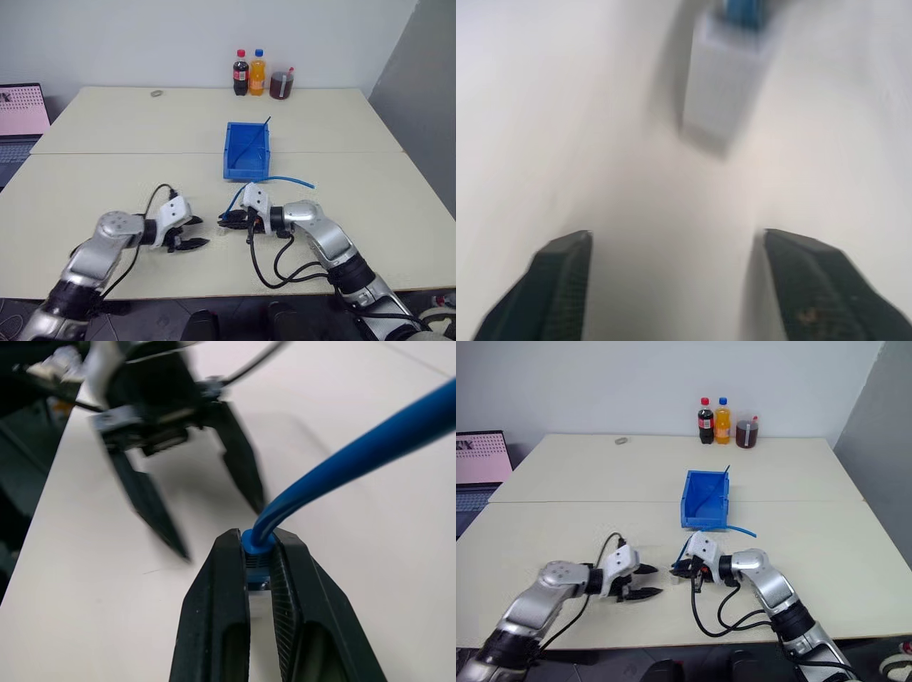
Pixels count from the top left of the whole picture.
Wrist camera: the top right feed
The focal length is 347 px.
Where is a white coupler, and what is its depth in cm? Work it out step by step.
Pixel: (725, 82)
Endpoints: (690, 66), (759, 87)
Size in the image = √((759 - 690)² + (87 - 66)²) = 72 px
Physical size ≈ 1.9 cm
Depth = focal length · physical size / size in the image = 347 · 1.9 / 72 = 9.2 cm
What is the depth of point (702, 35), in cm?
8.6
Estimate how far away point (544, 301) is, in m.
0.066
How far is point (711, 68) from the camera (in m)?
0.091
